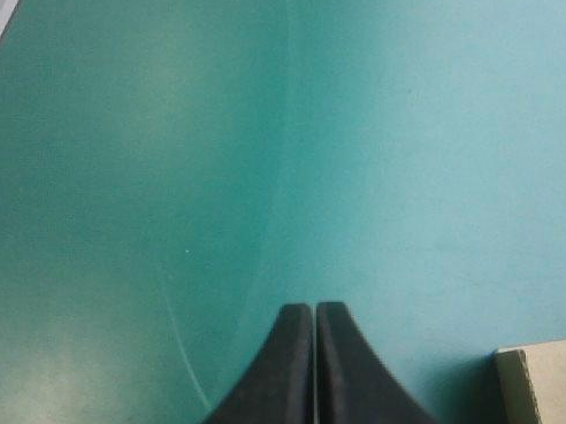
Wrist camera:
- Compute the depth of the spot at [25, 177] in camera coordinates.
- 33.0 cm
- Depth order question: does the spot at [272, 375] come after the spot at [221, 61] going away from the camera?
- nope
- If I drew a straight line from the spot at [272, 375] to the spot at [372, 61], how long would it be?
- 29.5 cm
